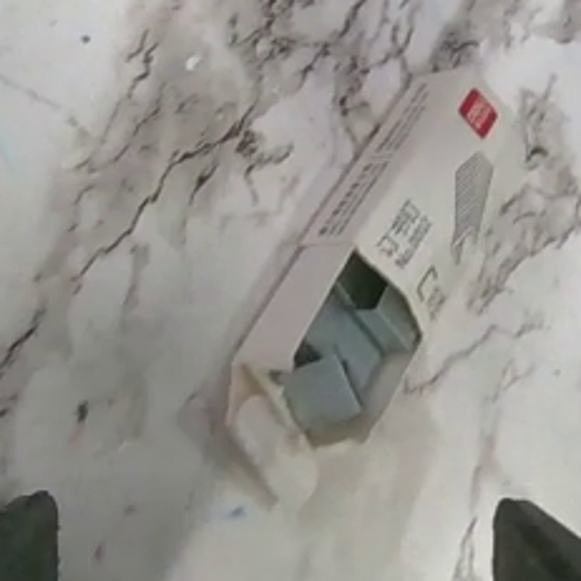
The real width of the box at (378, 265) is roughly 3 cm.
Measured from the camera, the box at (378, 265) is 19 cm away.
